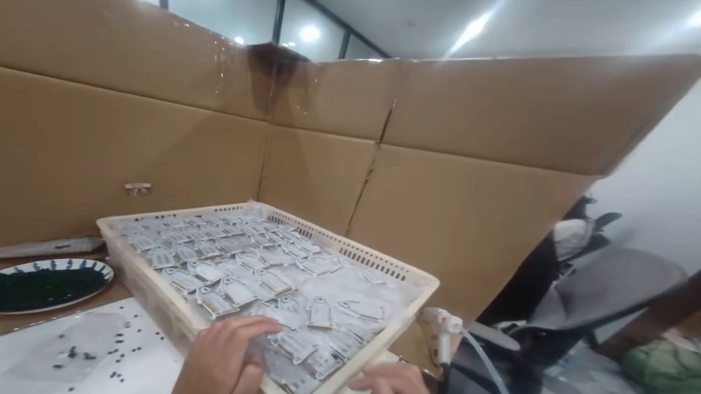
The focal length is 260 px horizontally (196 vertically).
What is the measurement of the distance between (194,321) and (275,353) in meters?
0.11

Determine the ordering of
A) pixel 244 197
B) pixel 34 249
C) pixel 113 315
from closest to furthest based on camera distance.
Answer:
1. pixel 113 315
2. pixel 34 249
3. pixel 244 197

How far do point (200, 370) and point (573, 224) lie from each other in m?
2.45

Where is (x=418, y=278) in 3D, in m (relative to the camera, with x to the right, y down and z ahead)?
(0.144, 0.233, 0.548)

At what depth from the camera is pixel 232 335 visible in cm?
22.3

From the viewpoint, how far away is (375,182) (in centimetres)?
61.1

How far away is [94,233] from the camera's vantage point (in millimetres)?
525

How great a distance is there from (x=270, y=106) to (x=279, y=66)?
0.371 ft

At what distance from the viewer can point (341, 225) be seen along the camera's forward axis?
67.9cm

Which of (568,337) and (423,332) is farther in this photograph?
(568,337)

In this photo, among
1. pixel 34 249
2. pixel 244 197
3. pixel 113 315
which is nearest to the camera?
pixel 113 315

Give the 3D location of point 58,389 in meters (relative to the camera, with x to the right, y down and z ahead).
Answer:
(-0.366, 0.315, 0.242)

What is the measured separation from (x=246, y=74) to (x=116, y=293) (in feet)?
2.23

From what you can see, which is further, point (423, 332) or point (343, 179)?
point (343, 179)

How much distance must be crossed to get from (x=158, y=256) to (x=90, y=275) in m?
0.21

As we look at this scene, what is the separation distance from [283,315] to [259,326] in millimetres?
96

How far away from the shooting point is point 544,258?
970 millimetres

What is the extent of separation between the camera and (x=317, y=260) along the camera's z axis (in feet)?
1.75

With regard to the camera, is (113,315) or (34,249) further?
(34,249)

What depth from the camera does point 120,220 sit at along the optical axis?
513mm

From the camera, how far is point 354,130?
24.24 inches

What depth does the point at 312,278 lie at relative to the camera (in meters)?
0.45

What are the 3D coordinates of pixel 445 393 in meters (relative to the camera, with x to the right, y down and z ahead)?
(0.411, 1.117, 0.993)
